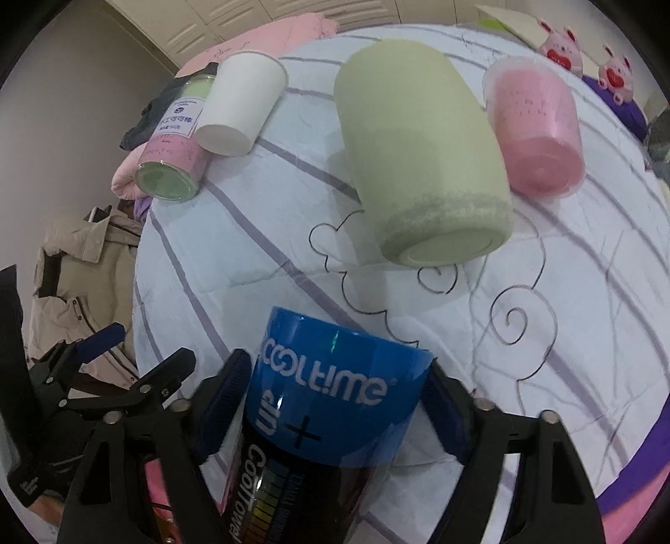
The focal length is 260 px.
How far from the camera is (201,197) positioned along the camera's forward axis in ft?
0.66

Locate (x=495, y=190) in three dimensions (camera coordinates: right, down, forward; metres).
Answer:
(0.056, -0.033, 0.071)

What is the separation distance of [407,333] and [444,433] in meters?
0.05

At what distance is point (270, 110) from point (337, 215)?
0.453ft

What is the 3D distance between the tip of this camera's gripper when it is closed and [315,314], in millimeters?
25

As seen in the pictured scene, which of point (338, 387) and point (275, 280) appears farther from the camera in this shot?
point (275, 280)

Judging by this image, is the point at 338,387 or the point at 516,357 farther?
the point at 516,357

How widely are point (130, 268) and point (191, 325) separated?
25.94 inches

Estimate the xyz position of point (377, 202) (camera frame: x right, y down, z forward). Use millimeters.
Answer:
(17, -31, 92)

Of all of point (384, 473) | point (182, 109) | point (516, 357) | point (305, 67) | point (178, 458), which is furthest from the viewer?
point (305, 67)

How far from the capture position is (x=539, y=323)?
3.80 inches

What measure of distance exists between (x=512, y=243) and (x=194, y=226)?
22.9 centimetres

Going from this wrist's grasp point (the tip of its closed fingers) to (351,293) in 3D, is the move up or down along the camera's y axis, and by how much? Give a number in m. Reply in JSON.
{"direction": "up", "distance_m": 0.033}

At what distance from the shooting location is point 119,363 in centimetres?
52.3

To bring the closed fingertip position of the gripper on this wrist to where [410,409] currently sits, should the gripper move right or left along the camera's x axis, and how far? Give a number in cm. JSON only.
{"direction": "right", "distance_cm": 2.7}

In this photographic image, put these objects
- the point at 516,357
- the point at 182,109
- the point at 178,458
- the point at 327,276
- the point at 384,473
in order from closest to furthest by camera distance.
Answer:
the point at 178,458
the point at 384,473
the point at 516,357
the point at 327,276
the point at 182,109

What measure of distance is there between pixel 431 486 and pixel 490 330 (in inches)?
3.34

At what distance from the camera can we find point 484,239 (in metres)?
0.09

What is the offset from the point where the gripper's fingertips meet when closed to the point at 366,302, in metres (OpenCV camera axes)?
(0.017, -0.029, 0.002)

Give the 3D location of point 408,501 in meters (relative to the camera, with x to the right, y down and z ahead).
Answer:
(0.041, 0.111, 0.095)

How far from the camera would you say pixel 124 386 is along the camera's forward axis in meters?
0.52

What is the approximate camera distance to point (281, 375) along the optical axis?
7.6 cm

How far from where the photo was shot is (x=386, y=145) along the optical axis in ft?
0.28

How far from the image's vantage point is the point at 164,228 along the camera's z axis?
213 mm

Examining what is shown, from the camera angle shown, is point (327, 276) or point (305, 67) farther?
point (305, 67)

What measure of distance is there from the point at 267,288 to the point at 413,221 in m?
0.10

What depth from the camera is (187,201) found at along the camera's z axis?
209mm
